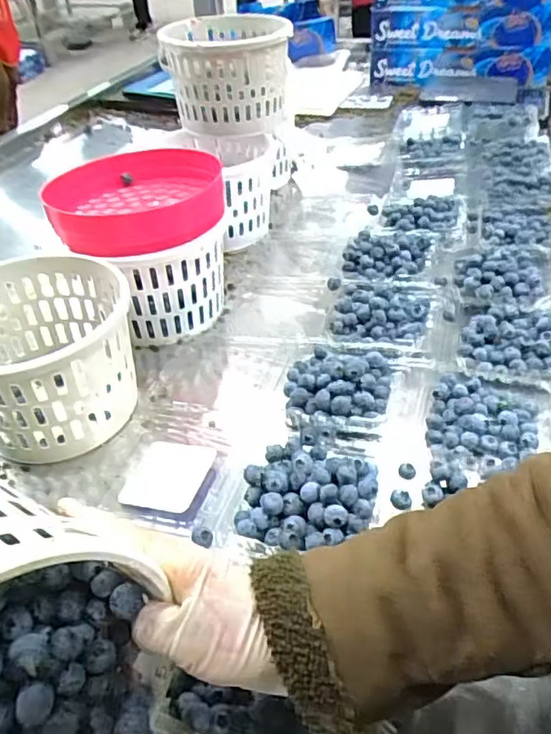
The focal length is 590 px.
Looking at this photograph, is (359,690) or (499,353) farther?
(499,353)

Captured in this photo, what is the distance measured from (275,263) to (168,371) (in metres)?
0.219

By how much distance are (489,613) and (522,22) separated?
1272mm

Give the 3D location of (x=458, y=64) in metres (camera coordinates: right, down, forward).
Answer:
(0.389, -0.644, 1.252)

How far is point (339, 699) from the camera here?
0.271 m

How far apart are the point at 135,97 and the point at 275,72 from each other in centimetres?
58.1

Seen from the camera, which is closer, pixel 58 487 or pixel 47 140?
pixel 58 487

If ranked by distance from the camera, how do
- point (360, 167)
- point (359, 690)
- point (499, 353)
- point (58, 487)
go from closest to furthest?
point (359, 690), point (58, 487), point (499, 353), point (360, 167)

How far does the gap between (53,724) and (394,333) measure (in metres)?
0.441

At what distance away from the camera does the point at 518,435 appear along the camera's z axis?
0.503 metres

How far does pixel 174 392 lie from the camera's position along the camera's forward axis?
0.595 meters

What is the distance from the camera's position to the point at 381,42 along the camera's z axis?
1281mm

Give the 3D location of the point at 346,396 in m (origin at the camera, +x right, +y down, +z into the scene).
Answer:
(0.064, 0.026, 0.530)

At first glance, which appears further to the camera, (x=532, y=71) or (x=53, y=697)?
(x=532, y=71)

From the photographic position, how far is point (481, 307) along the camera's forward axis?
2.104ft

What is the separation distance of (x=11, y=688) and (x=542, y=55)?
1.376 metres

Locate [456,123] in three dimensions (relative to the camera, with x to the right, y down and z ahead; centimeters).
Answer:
(31.3, -42.0, 101.5)

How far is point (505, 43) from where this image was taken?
1.208 m

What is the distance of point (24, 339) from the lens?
0.599 m

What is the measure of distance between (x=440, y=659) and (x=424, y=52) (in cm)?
129.7

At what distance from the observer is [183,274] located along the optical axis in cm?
59.8

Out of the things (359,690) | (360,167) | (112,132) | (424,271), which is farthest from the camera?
(112,132)

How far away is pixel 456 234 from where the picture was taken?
0.739 m
